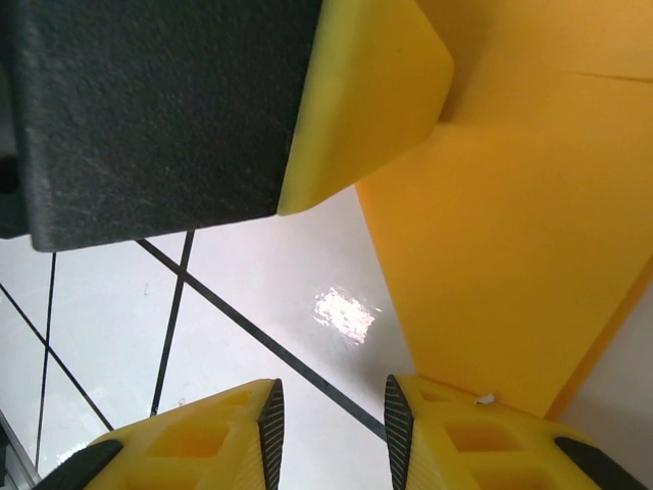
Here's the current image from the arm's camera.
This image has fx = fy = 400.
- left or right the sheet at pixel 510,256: Right.
